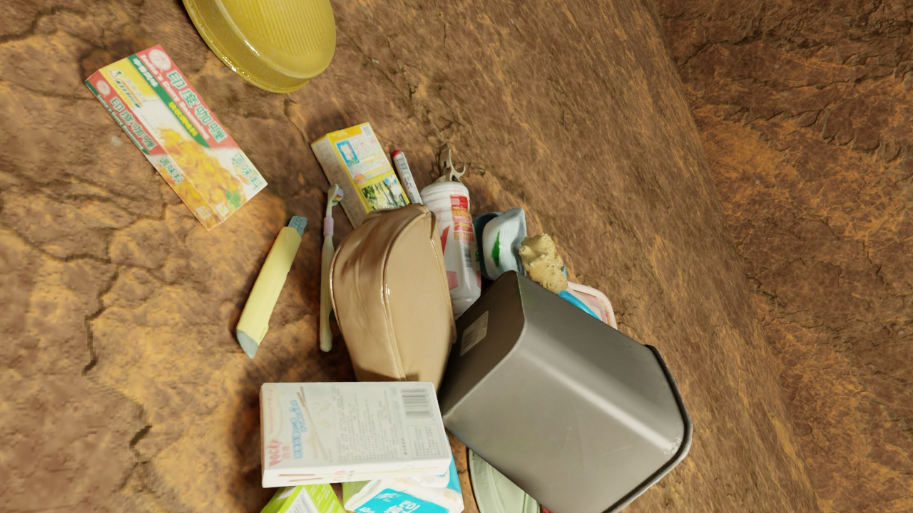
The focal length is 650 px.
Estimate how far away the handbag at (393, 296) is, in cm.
65.6
